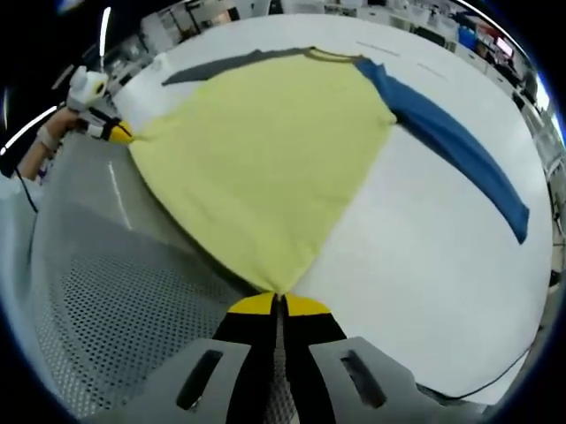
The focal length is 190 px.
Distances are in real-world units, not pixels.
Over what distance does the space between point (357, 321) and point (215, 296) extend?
121 millimetres

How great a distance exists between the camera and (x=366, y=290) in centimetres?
13.1

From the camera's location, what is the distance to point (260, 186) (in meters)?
0.180

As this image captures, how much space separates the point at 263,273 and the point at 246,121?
191 millimetres

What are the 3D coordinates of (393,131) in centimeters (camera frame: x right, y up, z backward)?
(13.9, 10.0, -18.4)

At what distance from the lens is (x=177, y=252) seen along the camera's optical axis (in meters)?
0.173

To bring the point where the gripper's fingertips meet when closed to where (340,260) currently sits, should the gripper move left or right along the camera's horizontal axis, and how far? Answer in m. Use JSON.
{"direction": "right", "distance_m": 0.038}

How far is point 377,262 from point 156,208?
258 millimetres

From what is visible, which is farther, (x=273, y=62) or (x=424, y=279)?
(x=273, y=62)

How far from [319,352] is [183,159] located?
0.252 meters

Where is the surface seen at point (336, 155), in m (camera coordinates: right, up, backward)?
(0.058, 0.058, -0.179)

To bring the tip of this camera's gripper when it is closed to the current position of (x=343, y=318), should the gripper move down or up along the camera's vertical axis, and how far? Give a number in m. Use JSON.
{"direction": "down", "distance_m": 0.029}

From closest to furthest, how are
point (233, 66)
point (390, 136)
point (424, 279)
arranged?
point (424, 279), point (390, 136), point (233, 66)

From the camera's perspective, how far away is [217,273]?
0.155m

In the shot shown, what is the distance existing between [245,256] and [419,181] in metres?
0.189

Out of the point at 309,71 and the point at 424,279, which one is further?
the point at 309,71

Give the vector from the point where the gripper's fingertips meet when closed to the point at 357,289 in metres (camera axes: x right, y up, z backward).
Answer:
(0.051, -0.006, -0.005)

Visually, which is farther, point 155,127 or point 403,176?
point 155,127

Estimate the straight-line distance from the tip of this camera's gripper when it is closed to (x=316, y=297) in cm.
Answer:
2.3

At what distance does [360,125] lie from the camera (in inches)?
7.51

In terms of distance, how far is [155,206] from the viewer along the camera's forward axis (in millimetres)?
210

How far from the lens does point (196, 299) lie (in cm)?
14.3

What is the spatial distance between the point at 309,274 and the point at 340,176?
0.094 m

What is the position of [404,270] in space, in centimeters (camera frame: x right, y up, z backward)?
(10.6, -5.0, -12.9)

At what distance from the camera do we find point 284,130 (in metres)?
0.206

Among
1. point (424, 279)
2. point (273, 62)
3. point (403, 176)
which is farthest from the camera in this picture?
point (273, 62)

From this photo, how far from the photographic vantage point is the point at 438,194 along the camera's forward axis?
0.476 feet
